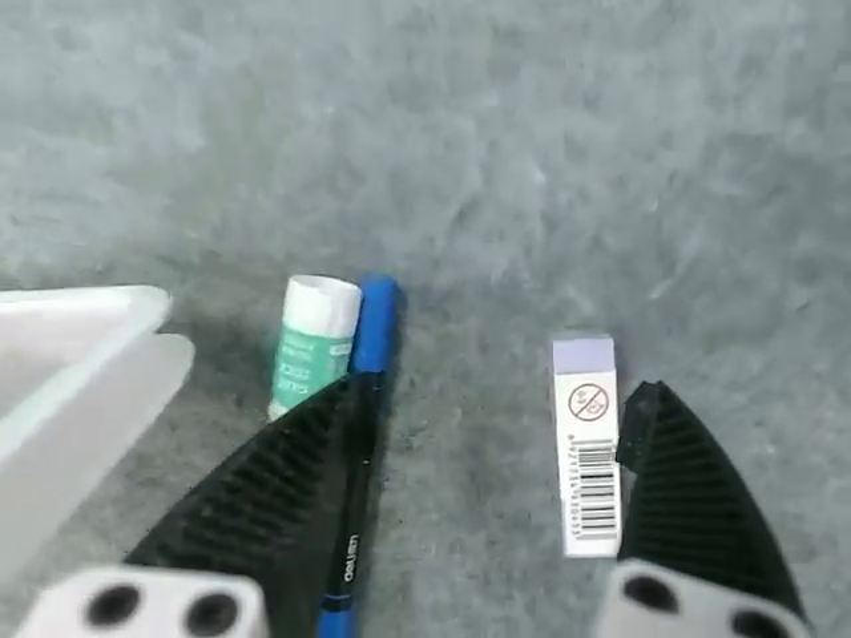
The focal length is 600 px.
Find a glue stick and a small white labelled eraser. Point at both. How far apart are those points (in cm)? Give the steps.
Glue stick: at (313, 342), depth ≈ 15.4 cm
Small white labelled eraser: at (585, 439), depth ≈ 15.4 cm
Difference across the image ≈ 7.4 cm
Depth difference = 15.4 − 15.4 = 0.0 cm
Distance = √(difference across the image² + depth difference²) = √(7.4² + 0.0²) = 7.4 cm
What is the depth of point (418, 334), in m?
0.17
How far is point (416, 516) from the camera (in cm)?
17.8
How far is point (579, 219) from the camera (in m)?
0.16
